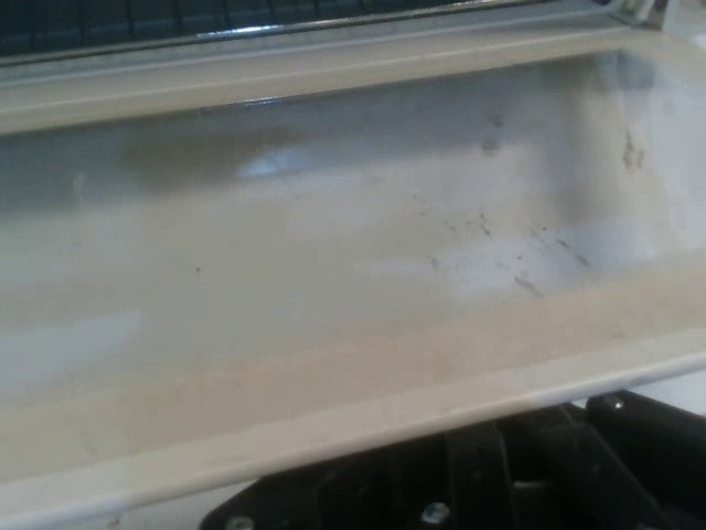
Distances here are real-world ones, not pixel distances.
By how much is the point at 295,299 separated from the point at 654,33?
0.257 meters

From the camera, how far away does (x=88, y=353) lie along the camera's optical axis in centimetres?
30.0

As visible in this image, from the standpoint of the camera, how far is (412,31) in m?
0.358

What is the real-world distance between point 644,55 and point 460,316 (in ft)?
0.726

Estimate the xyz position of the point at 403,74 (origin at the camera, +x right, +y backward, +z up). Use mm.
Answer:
(27, -371, 105)

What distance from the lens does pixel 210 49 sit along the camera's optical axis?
0.352 meters

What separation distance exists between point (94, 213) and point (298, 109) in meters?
0.123

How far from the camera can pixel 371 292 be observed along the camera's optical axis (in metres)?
0.327

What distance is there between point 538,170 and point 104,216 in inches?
9.11

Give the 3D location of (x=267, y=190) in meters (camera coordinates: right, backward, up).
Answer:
(-0.045, -0.350, 0.039)

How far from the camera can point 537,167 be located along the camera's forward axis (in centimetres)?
37.2

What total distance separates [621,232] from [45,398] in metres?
0.291

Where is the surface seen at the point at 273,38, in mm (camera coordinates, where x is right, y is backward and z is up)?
(-43, -356, 120)

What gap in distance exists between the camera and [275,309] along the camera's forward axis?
1.043ft

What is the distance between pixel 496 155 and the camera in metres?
0.374

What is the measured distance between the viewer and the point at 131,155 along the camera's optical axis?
353 millimetres

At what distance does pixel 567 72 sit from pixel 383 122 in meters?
0.122

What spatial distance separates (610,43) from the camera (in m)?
0.385
